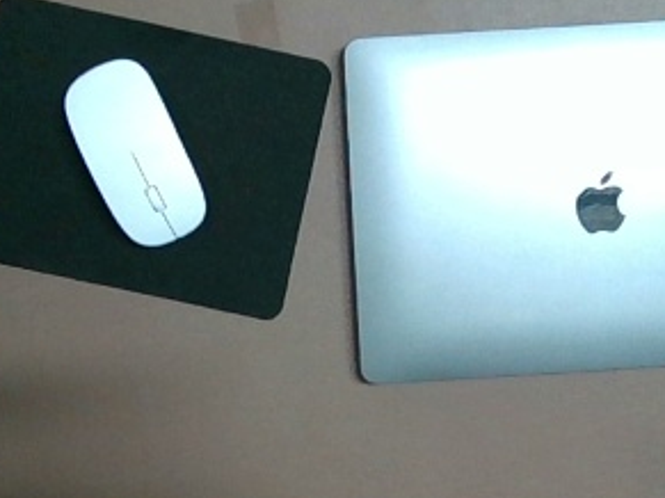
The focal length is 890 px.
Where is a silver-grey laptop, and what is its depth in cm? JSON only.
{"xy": [581, 195], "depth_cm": 54.4}
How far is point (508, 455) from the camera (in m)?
0.579
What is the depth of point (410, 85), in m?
0.531
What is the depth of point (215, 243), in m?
0.555
